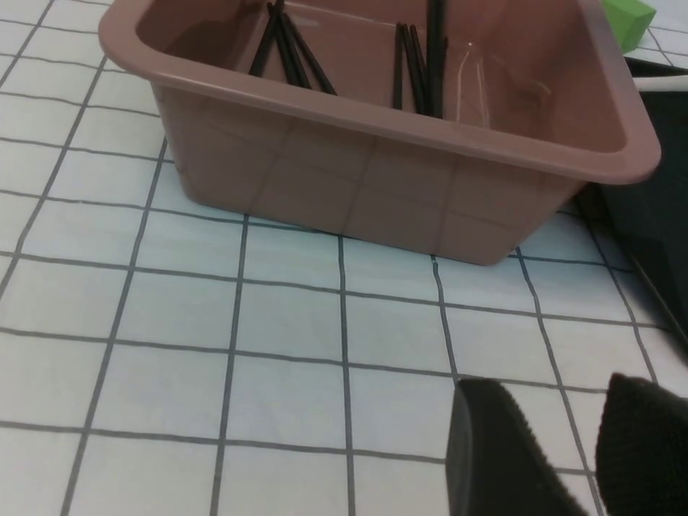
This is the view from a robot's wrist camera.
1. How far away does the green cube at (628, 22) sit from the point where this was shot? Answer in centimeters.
53.4 cm
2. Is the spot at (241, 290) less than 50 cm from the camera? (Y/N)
Y
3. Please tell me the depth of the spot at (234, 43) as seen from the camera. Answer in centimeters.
42.2 cm
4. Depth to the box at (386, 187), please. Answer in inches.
12.0 in
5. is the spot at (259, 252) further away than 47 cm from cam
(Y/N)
N
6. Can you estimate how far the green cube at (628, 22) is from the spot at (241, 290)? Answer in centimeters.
41.0 cm
